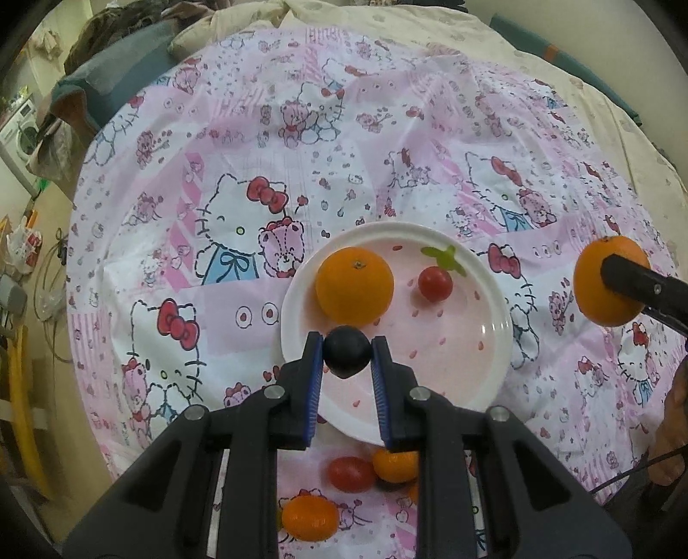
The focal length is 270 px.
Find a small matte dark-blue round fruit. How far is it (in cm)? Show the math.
Pixel: (347, 351)
Edge pixels: (332, 331), (360, 371)
Size in the image = √((360 - 332)² + (371 - 331)²) = 49 px
Physical size ≈ 2.1 cm
Depth = focal length · physical size / size in the image = 270 · 2.1 / 49 = 11.6 cm
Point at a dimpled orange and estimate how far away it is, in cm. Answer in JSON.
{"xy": [355, 286], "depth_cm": 19.2}
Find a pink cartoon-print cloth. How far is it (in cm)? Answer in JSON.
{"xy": [430, 129], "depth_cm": 32.3}
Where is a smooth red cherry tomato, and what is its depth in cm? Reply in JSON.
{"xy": [435, 283], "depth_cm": 22.7}
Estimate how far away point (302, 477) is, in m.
0.163
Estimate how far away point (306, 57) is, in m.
0.362
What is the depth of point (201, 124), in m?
0.290
